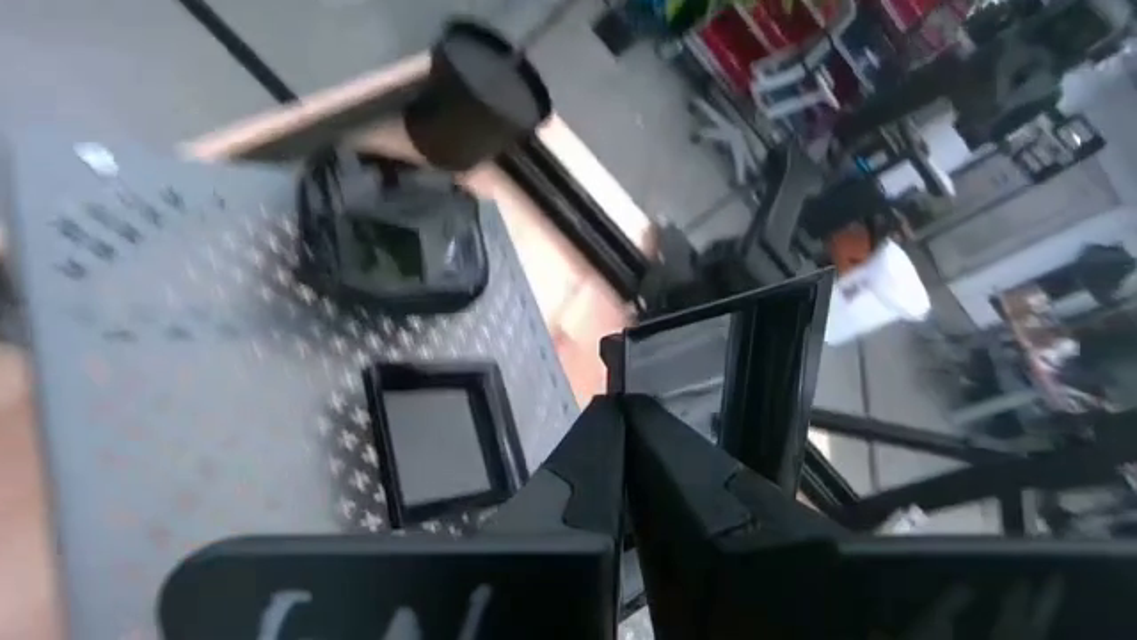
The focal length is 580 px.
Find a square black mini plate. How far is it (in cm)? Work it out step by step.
Position in the image: (416, 392)
Opposite edges: (428, 363), (461, 512)
Span in pixels = √((461 - 428)² + (512 - 363)²) = 153 px
Real span ≈ 6.1 cm
Depth = focal length × real span / span in pixels = 580 × 6.1 / 153 = 23.1 cm
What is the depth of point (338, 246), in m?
0.220
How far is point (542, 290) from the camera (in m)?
0.565
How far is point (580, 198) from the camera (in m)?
0.664
